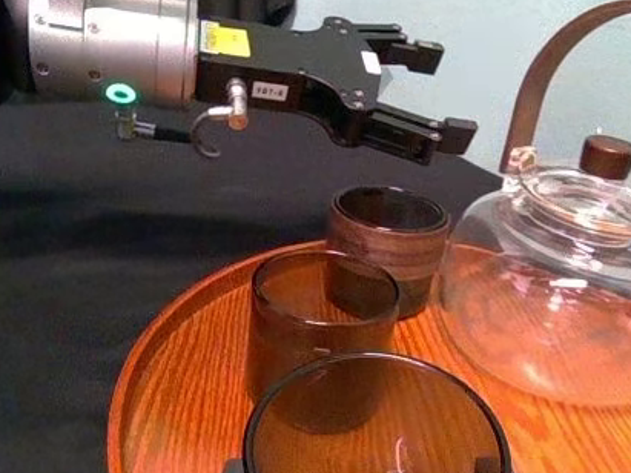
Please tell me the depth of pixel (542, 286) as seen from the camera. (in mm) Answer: 286
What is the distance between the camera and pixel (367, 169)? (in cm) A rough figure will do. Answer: 61
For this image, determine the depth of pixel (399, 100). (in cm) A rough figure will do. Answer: 78
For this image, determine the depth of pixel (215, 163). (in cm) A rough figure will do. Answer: 58
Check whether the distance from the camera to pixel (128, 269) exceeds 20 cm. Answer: yes
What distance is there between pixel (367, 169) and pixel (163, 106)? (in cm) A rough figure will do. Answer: 31
